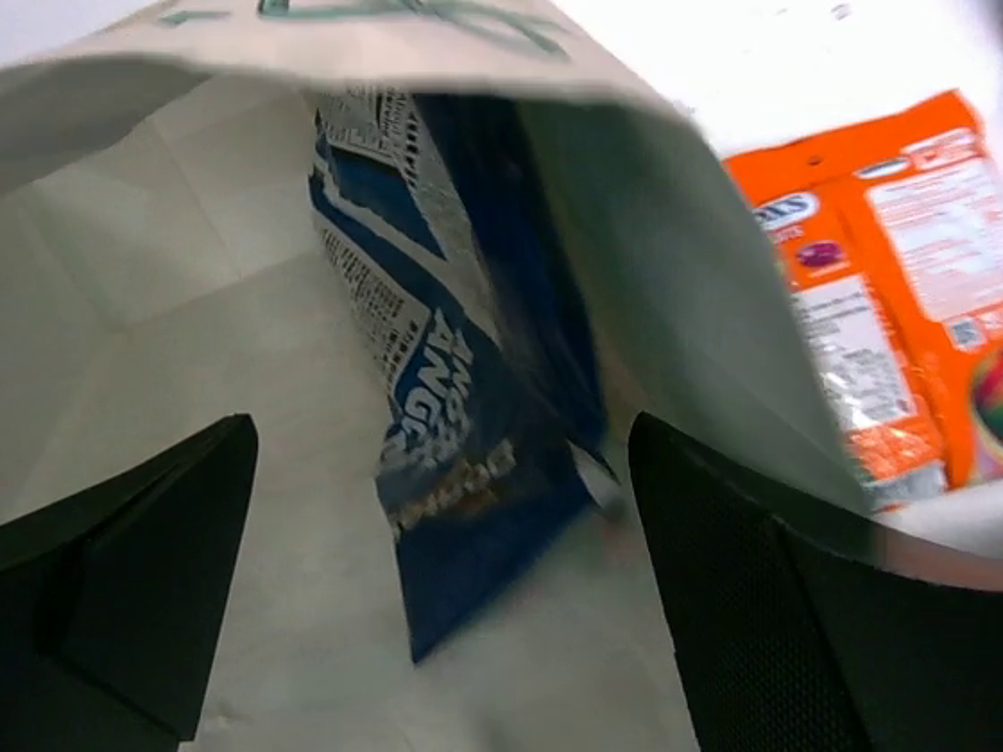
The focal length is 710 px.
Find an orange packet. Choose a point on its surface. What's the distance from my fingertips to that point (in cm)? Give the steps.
Where the fingertips would meet: at (437, 418), depth ≈ 14.9 cm
Orange packet: at (887, 269), depth ≈ 29.0 cm
Ahead = object depth − fingertip depth = 29.0 − 14.9 = 14.1 cm
Right of the fingertips ≈ 18.6 cm
Down from the fingertips ≈ -4.5 cm
Straight-line distance = √(ahead² + right² + down²) = √(14.1² + 18.6² + (-4.5)²) = 23.8 cm
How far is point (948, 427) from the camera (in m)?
0.277
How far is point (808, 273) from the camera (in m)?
0.293
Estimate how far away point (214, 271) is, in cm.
34.4
